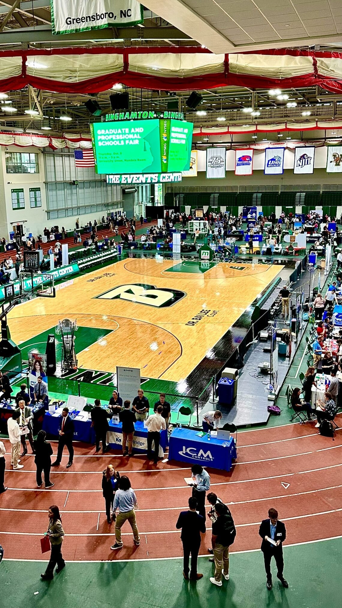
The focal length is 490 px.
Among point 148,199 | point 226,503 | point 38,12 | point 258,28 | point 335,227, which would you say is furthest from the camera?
point 148,199

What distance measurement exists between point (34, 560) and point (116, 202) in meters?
48.7

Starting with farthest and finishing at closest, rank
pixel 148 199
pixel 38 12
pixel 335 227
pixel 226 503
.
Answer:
pixel 148 199, pixel 335 227, pixel 38 12, pixel 226 503

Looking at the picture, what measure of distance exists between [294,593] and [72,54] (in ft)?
34.2

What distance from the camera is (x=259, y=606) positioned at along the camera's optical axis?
6.55 metres

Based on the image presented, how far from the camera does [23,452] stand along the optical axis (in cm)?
1104

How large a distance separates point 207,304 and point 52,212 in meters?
23.6

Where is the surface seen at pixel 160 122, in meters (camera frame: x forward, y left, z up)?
(13.90, 0.30, 5.25)

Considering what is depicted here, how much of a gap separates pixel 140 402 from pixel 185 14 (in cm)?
806

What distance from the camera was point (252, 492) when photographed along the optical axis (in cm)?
924

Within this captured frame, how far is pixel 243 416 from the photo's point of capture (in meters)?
12.4

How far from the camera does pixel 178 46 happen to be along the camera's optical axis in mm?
10082

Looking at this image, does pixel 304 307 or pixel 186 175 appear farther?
pixel 186 175

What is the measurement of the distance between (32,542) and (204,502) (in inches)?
113

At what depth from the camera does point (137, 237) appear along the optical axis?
142 ft

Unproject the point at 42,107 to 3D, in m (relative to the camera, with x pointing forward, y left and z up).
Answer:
(22.27, 5.91, 9.06)

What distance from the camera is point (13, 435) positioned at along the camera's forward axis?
10.1 m

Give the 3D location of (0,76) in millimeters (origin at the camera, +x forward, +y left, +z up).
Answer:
(10048, 3528, 4720)

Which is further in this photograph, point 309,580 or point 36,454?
point 36,454

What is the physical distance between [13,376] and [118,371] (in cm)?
473

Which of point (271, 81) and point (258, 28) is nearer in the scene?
point (258, 28)

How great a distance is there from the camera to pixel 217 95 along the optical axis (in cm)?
2590

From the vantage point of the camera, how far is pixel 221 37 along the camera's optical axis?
22.5ft
